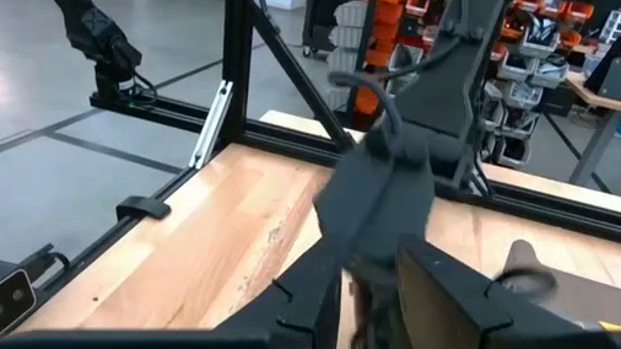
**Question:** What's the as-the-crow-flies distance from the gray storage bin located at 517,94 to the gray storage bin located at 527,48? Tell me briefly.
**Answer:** roughly 232 millimetres

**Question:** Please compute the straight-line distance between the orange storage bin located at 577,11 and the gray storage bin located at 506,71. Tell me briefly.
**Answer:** Approximately 397 millimetres.

